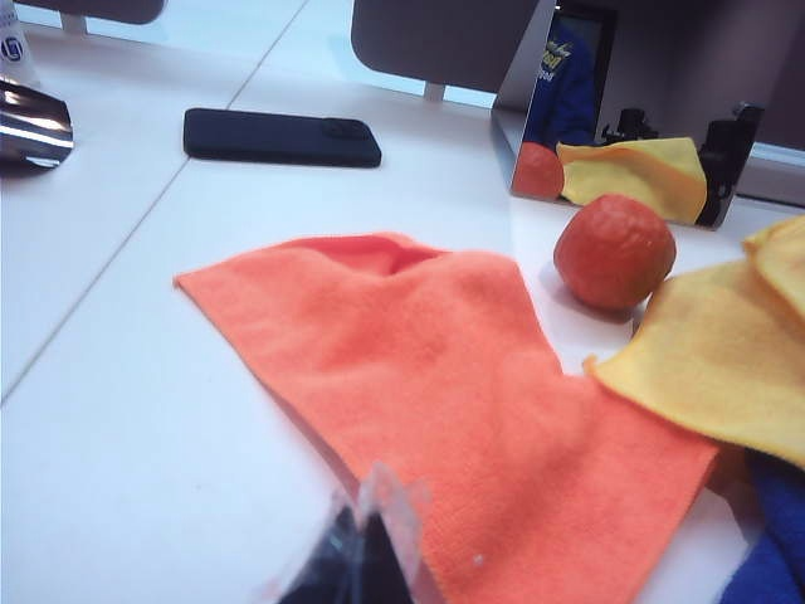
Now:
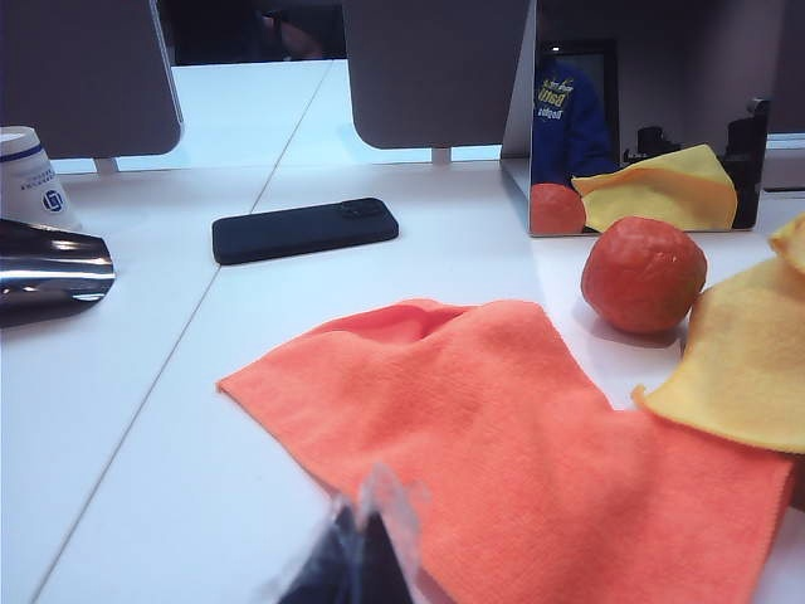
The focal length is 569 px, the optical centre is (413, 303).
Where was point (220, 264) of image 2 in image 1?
[189, 156]
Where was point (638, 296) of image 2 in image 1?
[607, 271]
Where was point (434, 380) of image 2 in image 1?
[403, 315]
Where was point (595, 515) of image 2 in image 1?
[535, 466]
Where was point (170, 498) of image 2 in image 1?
[114, 385]
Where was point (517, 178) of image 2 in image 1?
[508, 132]
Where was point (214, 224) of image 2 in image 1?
[187, 112]
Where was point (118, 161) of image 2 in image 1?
[88, 22]
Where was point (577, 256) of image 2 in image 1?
[551, 222]
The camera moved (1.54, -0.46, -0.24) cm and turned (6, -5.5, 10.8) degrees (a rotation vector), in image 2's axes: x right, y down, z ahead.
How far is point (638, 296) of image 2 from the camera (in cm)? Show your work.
In image 1: (607, 271)
Lens distortion: small
Without the rotation = (607, 271) rotated by (-6, 5.5, -10.8) degrees = (665, 288)
Disparity in x = 665 - 638 = 27 px
Pixels from centre = 665 - 413 = 252 px
Depth = (focal length × move right - pixels from centre × move ahead) / disparity = (569 × 1.54 - 252 × (-0.24)) / 27 = (876.26 - (-60.48)) / 27 = 936.74 / 27 = 34.7 cm
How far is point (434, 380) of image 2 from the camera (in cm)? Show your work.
In image 1: (403, 315)
Lens distortion: small
Without the rotation = (403, 315) rotated by (-6, 5.5, -10.8) degrees = (466, 371)
Disparity in x = 466 - 434 = 32 px
Pixels from centre = 466 - 413 = 53 px
Depth = (focal length × move right - pixels from centre × move ahead) / disparity = (569 × 1.54 - 53 × (-0.24)) / 32 = (876.26 - (-12.72)) / 32 = 888.98 / 32 = 27.8 cm
